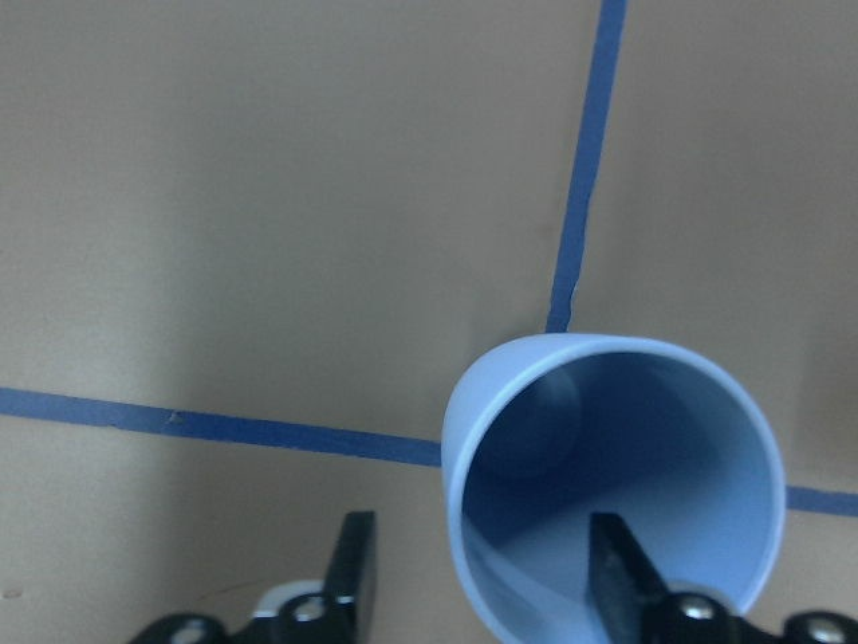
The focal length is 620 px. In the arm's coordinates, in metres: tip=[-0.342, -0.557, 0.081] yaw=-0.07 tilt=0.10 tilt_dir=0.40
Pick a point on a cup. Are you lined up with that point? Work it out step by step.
Cup: pixel (570, 425)
Where the gripper would land: (480, 547)
Offset right in the picture ≈ 0.049 m
Offset up in the picture ≈ 0.011 m
Picture right, in the arm's axes = (cos(yaw), sin(yaw)) = (cos(-0.07), sin(-0.07)) = (0.998, -0.070)
Picture up, in the arm's axes = (-sin(yaw), cos(yaw)) = (0.070, 0.998)
Move = offset right × picture right + offset up × picture up = 0.049 × (0.998, -0.070) + 0.011 × (0.070, 0.998) = (0.050, 0.008) m
New position = tip + move = (-0.342, -0.557) + (0.050, 0.008) = (-0.292, -0.549) m
Length of the move = √(0.050² + 0.008²) = 0.051 m
Lined up (within 0.02 m)? 0.051 ≥ 0.02, so no
